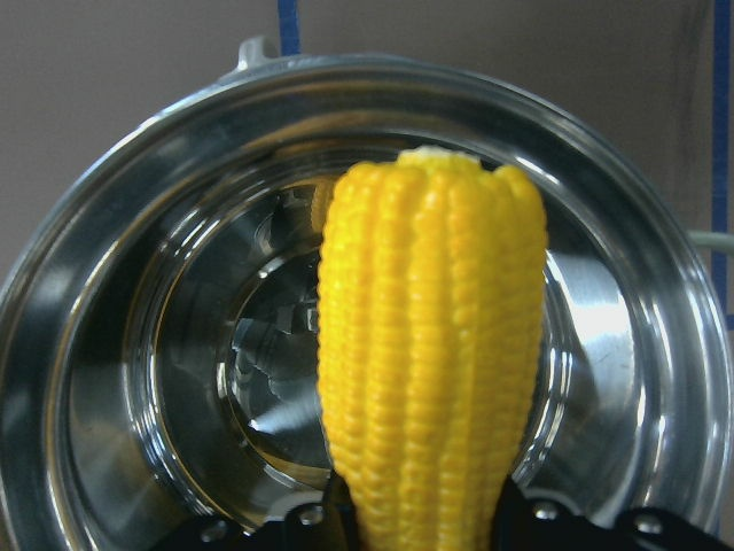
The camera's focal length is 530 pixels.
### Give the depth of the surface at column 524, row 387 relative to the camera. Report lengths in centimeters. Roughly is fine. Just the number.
12

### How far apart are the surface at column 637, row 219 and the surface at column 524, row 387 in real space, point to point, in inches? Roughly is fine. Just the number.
3

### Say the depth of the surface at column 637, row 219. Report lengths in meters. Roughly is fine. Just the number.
0.17

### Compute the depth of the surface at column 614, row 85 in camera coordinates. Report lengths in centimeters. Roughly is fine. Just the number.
30

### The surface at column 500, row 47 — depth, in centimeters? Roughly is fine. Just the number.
29

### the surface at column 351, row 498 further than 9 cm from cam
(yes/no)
Yes.

